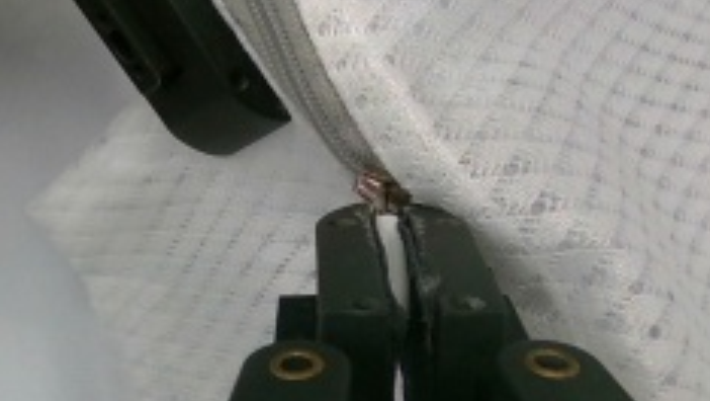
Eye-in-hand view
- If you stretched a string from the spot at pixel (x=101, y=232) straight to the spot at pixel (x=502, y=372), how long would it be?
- Straight line: 14.1 cm.
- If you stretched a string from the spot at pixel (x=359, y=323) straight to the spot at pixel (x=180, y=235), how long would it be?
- Straight line: 10.9 cm.
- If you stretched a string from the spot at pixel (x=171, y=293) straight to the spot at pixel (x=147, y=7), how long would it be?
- Straight line: 7.7 cm.
